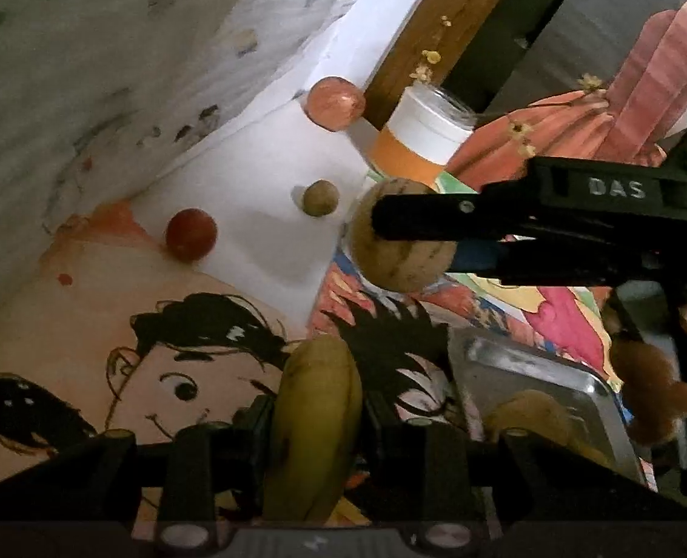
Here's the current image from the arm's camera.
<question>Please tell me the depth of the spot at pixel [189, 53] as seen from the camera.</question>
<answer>The spot at pixel [189, 53] sits about 162 mm away.</answer>
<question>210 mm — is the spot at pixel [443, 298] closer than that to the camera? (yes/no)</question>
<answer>No</answer>
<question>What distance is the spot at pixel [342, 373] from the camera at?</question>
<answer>The spot at pixel [342, 373] sits about 133 mm away.</answer>
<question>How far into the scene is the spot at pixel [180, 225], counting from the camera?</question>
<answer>Its depth is about 229 mm.</answer>
